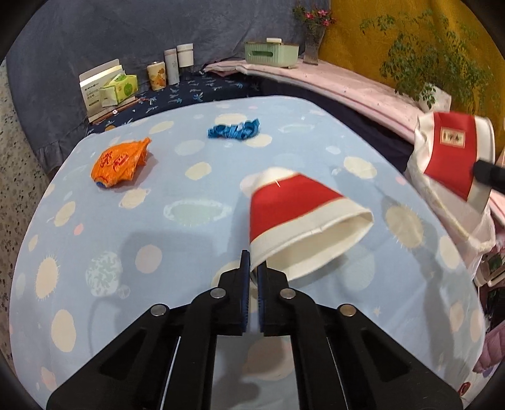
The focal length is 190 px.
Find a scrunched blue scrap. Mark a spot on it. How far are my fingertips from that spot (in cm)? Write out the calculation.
Where the fingertips would meet: at (252, 255), depth: about 13.1 cm
Scrunched blue scrap: at (234, 131), depth: about 28.4 cm
Ahead = object depth - fingertip depth = 28.4 - 13.1 = 15.3 cm
Right of the fingertips: about -2.9 cm
Down from the fingertips: about -14.8 cm
Distance = sqrt(ahead^2 + right^2 + down^2) = sqrt(15.3^2 + (-2.9)^2 + (-14.8)^2) = 21.5 cm
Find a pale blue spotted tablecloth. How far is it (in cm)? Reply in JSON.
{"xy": [104, 240], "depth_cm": 16.5}
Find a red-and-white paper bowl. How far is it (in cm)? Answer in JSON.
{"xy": [300, 214], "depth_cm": 11.9}
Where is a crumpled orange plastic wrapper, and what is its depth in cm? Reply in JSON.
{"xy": [121, 162], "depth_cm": 22.1}
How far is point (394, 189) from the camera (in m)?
0.22
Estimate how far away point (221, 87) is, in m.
0.64
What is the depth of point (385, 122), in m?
0.37
